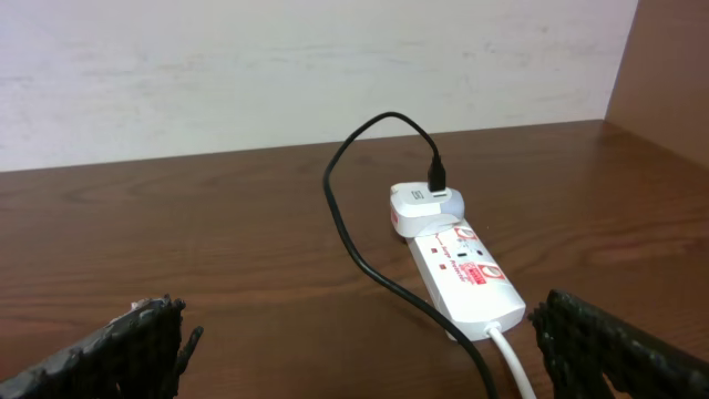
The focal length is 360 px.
[request] Depth order question: does the white adapter at (x=424, y=207) come after the spot at pixel (x=98, y=40) going away from the camera?
[reply] No
[request] Report the depth value at the spot at pixel (x=144, y=204). [centimeters]
[reply] ~47.3 cm
[request] Depth of the spot at pixel (x=320, y=71) from the viewer (centimeters)?
[reply] ~56.5 cm
[request] Compared with the spot at pixel (x=198, y=167), is the spot at pixel (x=203, y=297) farther from the camera?
[reply] No
[request] Answer this for the image: the spot at pixel (x=369, y=19) closer to the camera than the spot at pixel (x=181, y=222)?
[reply] No
[request] The spot at pixel (x=320, y=71) from the white adapter at (x=424, y=207), distance (centimeters)?
[reply] ~32.9 cm
[request] How far is it from the spot at pixel (x=198, y=167) over to the spot at pixel (x=98, y=40) (centimeters)?
[reply] ~22.0 cm
